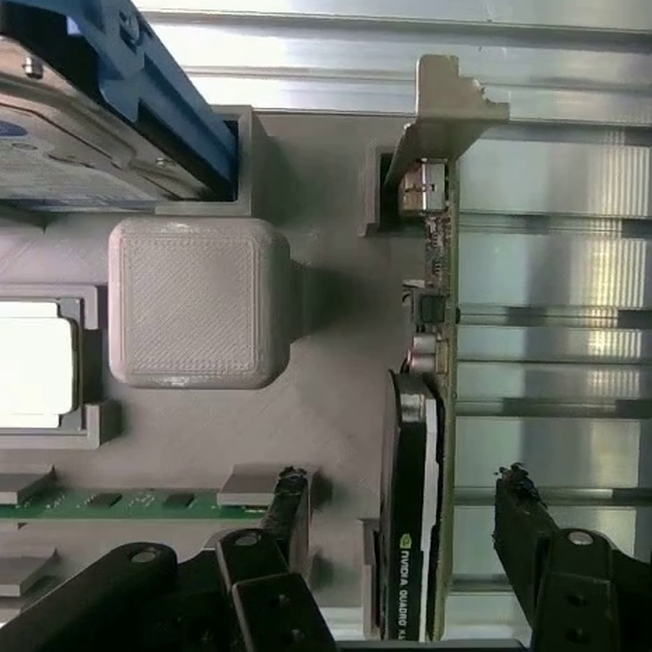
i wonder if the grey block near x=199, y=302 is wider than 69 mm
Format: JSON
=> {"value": false}
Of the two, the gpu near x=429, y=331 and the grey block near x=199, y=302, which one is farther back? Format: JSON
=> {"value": "gpu"}
